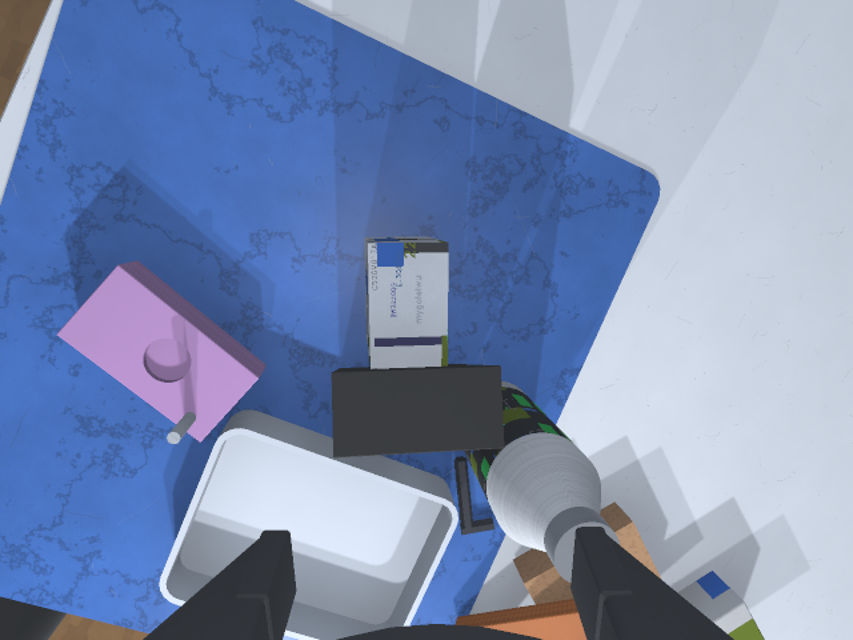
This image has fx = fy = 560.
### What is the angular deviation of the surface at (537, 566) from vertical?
1 degree

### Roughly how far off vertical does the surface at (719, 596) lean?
0 degrees

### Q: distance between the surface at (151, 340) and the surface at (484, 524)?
25.7 centimeters

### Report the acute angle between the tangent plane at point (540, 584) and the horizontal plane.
1 degree

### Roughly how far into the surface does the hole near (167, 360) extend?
0.5 centimeters

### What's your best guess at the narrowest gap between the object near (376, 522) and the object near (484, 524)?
0.5 centimeters

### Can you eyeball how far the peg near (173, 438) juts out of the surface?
3.2 centimeters

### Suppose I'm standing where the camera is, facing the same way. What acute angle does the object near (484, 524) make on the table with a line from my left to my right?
84 degrees

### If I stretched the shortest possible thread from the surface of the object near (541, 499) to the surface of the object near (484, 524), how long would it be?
0.4 centimeters

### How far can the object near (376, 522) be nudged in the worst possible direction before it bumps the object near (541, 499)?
2.8 centimeters

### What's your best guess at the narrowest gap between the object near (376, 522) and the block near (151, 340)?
0.6 centimeters

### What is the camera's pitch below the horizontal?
77 degrees

